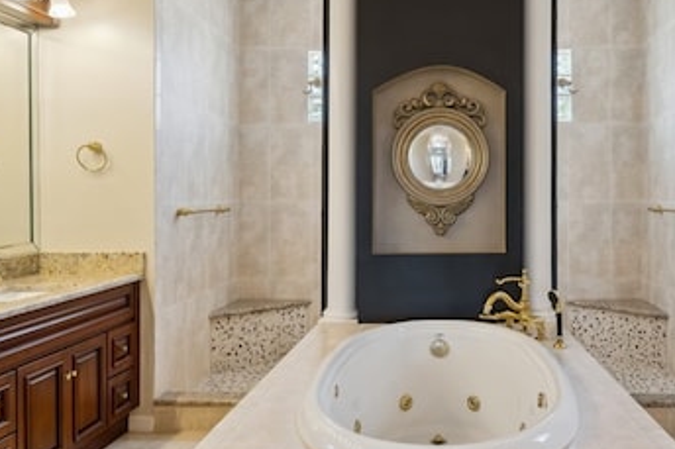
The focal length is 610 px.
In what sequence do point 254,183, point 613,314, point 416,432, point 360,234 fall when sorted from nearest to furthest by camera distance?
point 416,432, point 360,234, point 613,314, point 254,183

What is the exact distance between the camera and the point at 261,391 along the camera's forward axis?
2.17 metres

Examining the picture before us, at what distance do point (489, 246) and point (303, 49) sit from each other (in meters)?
2.12

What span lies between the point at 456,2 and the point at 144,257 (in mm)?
1991

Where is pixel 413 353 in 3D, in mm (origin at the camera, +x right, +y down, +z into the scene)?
(333, 552, 2606)

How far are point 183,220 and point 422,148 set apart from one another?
1.43m

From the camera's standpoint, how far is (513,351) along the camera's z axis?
7.83 ft

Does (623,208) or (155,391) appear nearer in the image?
(155,391)

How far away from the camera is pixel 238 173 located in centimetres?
436

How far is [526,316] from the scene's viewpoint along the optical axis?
2615 mm

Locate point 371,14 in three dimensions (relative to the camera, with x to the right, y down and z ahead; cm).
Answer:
(18, -102, 294)

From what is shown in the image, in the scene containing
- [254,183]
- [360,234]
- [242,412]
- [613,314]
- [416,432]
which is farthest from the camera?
[254,183]

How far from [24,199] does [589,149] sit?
10.8 ft

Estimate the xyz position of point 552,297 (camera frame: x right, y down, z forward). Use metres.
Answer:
(1.00, 0.34, 2.71)

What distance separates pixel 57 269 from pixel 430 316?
185 centimetres

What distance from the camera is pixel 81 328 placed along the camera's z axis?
2854mm

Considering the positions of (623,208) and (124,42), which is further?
(623,208)

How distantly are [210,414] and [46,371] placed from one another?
2.94 feet

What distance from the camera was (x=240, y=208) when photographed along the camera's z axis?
14.3 ft

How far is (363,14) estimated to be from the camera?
2.95 m

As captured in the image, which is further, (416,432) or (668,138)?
(668,138)

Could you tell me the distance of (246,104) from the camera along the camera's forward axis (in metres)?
4.34

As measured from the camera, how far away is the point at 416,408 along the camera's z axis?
8.31 ft
